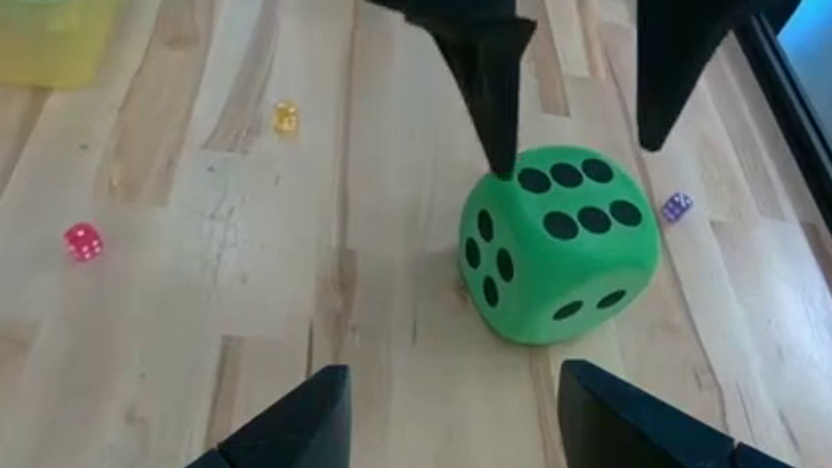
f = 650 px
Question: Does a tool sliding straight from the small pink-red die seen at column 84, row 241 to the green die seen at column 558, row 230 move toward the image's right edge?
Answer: Yes

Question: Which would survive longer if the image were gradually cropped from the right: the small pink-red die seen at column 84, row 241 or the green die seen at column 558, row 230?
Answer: The small pink-red die

